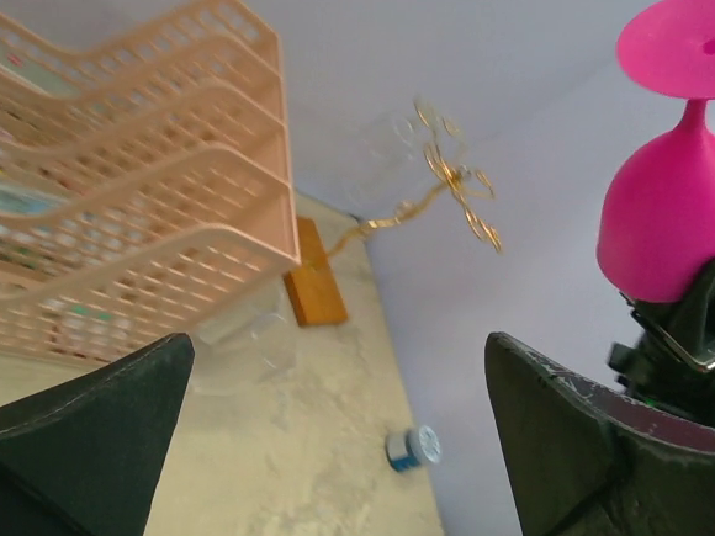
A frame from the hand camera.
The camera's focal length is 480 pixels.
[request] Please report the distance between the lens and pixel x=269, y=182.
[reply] 41.5 cm
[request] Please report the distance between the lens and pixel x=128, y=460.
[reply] 10.8 cm
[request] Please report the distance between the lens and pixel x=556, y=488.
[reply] 9.6 cm
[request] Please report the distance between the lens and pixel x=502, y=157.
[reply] 99.3 cm
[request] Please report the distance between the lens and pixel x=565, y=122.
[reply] 93.3 cm
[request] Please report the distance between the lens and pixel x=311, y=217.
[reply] 97.9 cm
